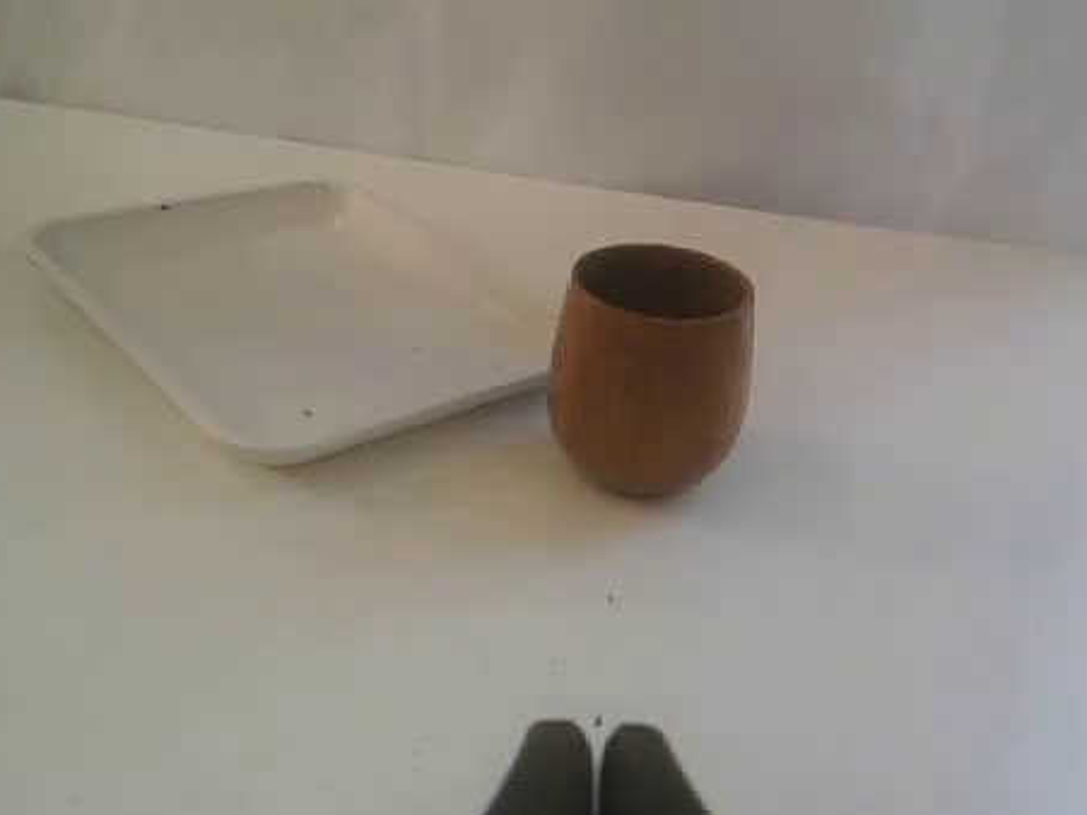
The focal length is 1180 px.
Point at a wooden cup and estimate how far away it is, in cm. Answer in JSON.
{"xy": [651, 343], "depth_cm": 39.6}
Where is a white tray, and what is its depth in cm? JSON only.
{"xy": [304, 319], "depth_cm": 54.0}
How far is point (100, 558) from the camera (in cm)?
39.0
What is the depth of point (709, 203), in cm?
72.2
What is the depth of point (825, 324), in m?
0.589
